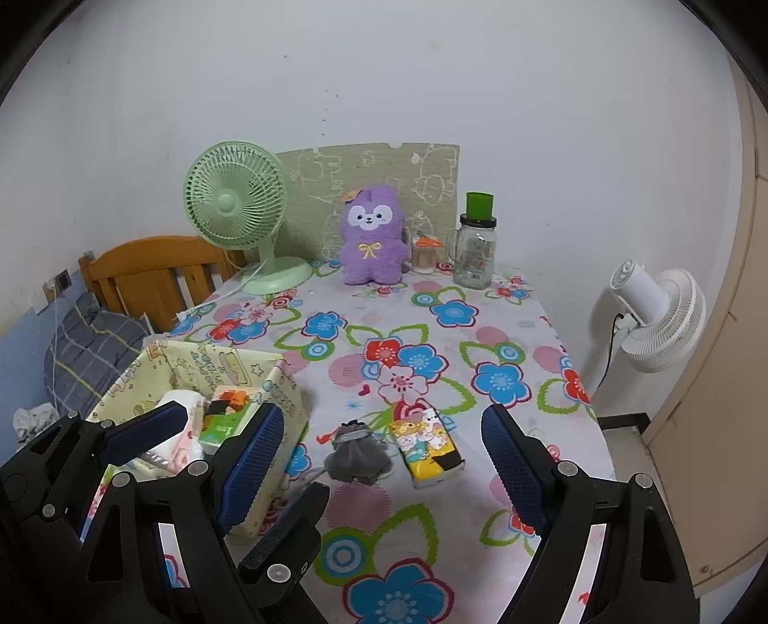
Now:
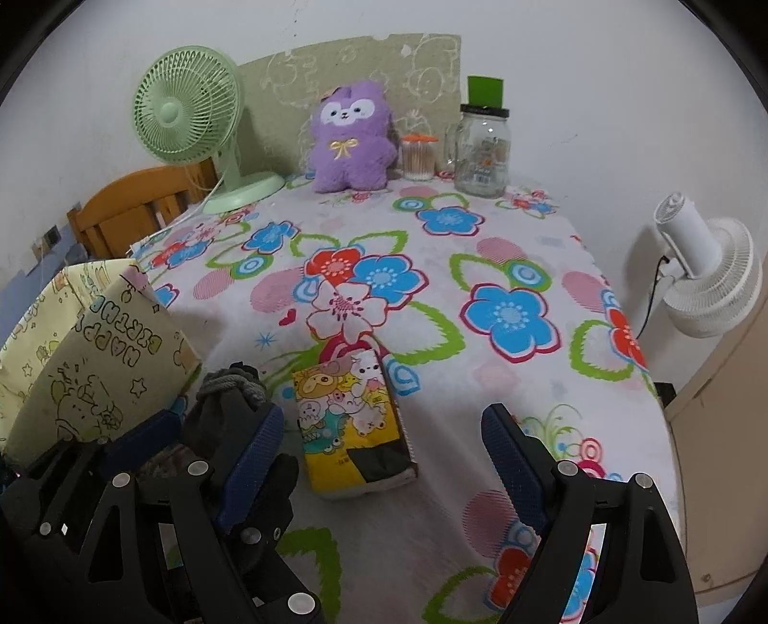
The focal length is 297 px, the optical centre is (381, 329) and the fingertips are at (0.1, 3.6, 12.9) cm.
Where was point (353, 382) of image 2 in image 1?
[425, 425]
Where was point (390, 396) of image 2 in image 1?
[446, 430]
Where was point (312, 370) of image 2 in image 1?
[402, 421]
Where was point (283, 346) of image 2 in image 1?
[368, 409]
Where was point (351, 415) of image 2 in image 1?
[429, 441]
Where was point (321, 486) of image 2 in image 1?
[421, 477]
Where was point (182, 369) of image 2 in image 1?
[300, 426]
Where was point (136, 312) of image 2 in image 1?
[285, 390]
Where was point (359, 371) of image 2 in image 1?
[427, 419]
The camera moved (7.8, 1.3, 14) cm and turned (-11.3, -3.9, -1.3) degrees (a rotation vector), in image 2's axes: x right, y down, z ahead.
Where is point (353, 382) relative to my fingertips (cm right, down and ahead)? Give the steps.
Same point in image 1: (425, 425)
Lens distortion: small
Without the rotation = (425, 425) rotated by (11.3, 3.9, 1.3) degrees = (442, 365)
Disparity in x = 442 - 353 = 89 px
Pixels from centre = 442 - 381 = 61 px
Depth = (focal length * move right - pixels from centre * move ahead) / disparity = (297 * 7.8 - 61 * 14) / 89 = (2316.6 - 854) / 89 = 1462.6 / 89 = 16.4 cm
Right of the camera = (x - centre x) * depth / focal length = (353 - 381) * 16.4 / 297 = -1.5 cm
Down from the camera = (y - centre y) * depth / focal length = (382 - 329) * 16.4 / 297 = 2.9 cm
From the fingertips = (right, down, depth) - fingertips = (-1.5, 2.9, 16.4) - (0.1, 3.6, 12.9) = (-1.6, -0.7, 3.5) cm
Between the fingers? no
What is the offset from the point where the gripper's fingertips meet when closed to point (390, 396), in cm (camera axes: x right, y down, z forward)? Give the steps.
Same point in image 1: (446, 430)
Lens distortion: too large to triangulate
Depth ~ 15.5 cm
Right of the camera = (x - centre x) * depth / focal length = (390 - 381) * 15.5 / 297 = 0.5 cm
Down from the camera = (y - centre y) * depth / focal length = (396 - 329) * 15.5 / 297 = 3.5 cm
From the fingertips = (right, down, depth) - fingertips = (0.5, 3.5, 15.5) - (0.1, 3.6, 12.9) = (0.4, -0.1, 2.6) cm
Between the fingers? no
